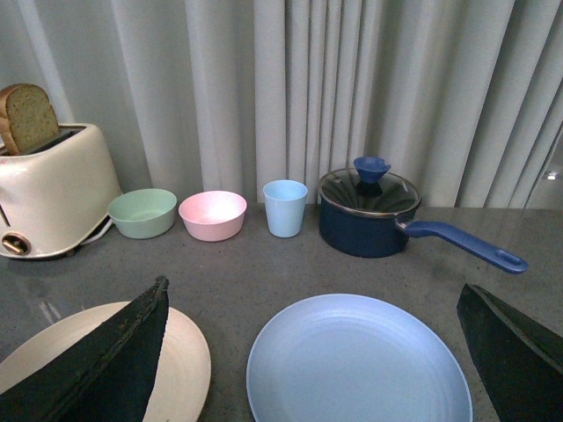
What planar move lines the claw up with the cream plate at (180,360), no forward motion in cm? Tell me briefly.
11.9cm left and 25.8cm down in the end effector's frame.
From the wrist camera view, is the long handle at (466,245) on the gripper's left side?
No
Estimate depth: the long handle at (466,245). Report lengths in cm. Tell me briefly.
It's about 45.4cm away.
How far must the arm move sideways so the gripper is aligned with the light blue plate at (356,364) in cm? Tell me briefly.
7.6cm right, more or less.
